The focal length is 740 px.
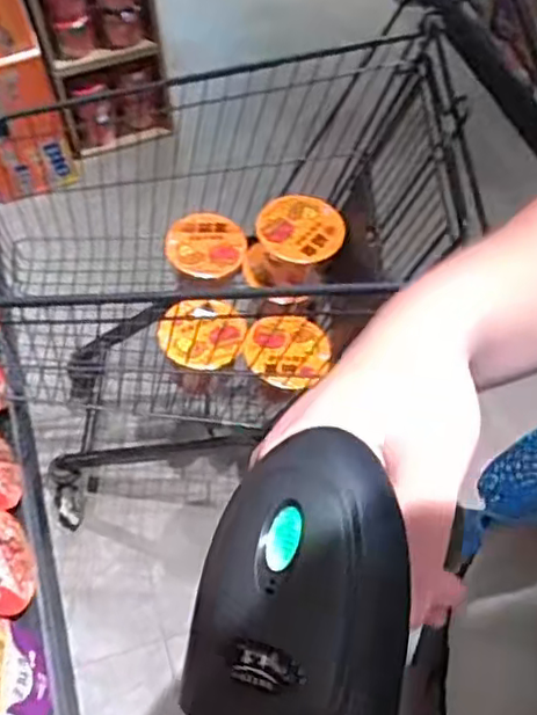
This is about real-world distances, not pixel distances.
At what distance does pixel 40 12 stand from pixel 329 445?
1697 millimetres

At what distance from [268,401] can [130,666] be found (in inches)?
24.14

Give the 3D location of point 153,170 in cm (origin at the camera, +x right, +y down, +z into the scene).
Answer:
(-28.0, -45.3, 175.1)

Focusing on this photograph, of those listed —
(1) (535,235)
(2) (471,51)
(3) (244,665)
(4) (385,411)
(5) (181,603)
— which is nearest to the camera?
(3) (244,665)

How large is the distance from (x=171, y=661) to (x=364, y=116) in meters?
1.047

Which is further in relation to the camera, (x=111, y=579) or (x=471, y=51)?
(x=471, y=51)

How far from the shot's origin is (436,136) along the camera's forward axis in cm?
90.8

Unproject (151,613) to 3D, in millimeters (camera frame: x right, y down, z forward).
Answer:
(-230, 497, 1444)

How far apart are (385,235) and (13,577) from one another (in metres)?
0.860

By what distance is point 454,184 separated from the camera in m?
0.821

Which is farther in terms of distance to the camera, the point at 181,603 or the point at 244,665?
the point at 181,603

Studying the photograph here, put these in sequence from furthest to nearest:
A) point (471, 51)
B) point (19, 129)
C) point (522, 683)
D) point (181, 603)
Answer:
point (471, 51)
point (181, 603)
point (19, 129)
point (522, 683)

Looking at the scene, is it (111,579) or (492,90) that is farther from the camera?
(492,90)

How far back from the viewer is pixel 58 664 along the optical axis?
126.8cm

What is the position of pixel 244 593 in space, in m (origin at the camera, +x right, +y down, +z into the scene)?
(-0.007, 0.069, 0.217)

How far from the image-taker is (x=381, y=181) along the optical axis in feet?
3.486

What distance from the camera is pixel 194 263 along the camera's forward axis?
120.6cm

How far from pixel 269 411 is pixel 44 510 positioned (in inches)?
23.20

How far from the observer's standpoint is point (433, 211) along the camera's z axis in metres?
0.897

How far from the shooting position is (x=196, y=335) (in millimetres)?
1131

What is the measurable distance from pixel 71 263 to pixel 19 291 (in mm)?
105

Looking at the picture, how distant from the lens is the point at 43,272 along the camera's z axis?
128.0 centimetres

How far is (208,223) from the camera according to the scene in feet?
3.995
